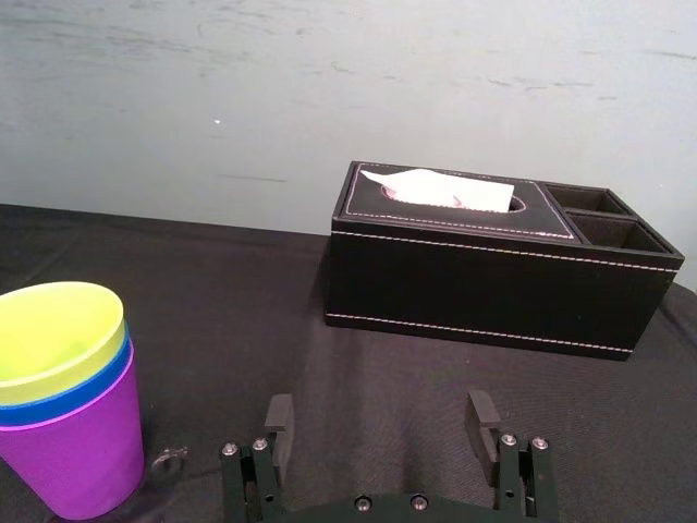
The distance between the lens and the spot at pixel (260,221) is 30 inches.
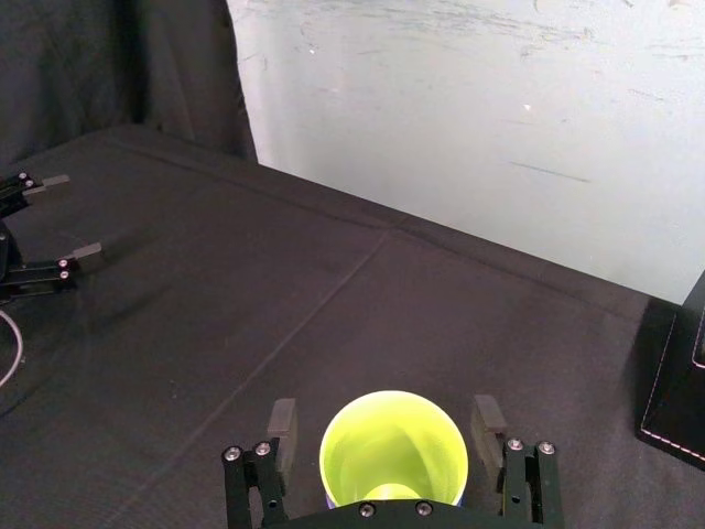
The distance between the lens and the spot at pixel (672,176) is 22 inches.
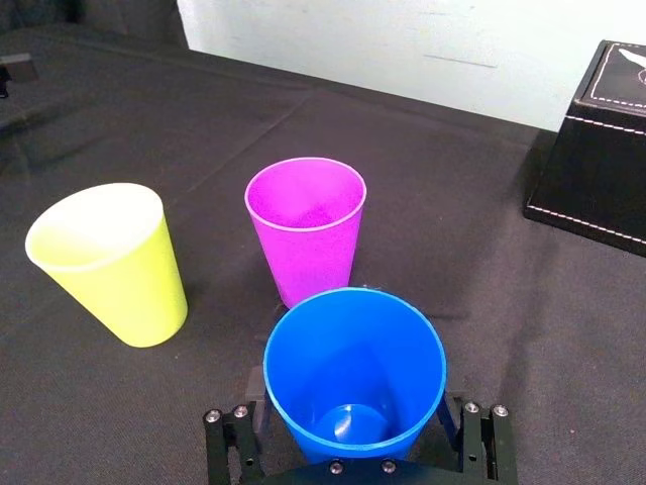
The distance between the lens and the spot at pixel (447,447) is 8 inches.
